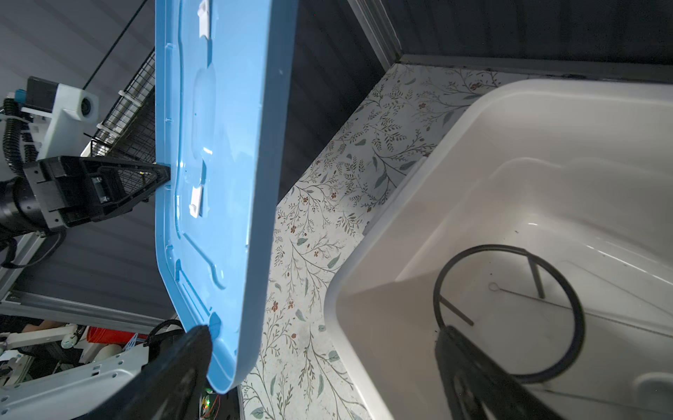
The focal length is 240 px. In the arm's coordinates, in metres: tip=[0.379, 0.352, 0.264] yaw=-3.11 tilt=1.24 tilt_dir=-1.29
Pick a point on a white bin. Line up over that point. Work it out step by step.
White bin: pixel (546, 120)
Spot straight below the gripper: (463, 382)
Error right in the picture ≈ 0.140 m
Error up in the picture ≈ 0.135 m
Picture right, in the arm's axes = (cos(yaw), sin(yaw)) = (cos(-3.11), sin(-3.11)) = (-1.000, -0.032)
Picture up, in the arm's axes = (-sin(yaw), cos(yaw)) = (0.032, -1.000)
Move = error right × picture right + error up × picture up = 0.140 × (-1.000, -0.032) + 0.135 × (0.032, -1.000) = (-0.136, -0.139) m
Target = tip + move = (0.379, 0.352) + (-0.136, -0.139) = (0.243, 0.213) m
Length of the move = √((-0.136)² + (-0.139)²) = 0.194 m
Lined up before moving (within 0.02 m)? 0.194 ≥ 0.02, so no
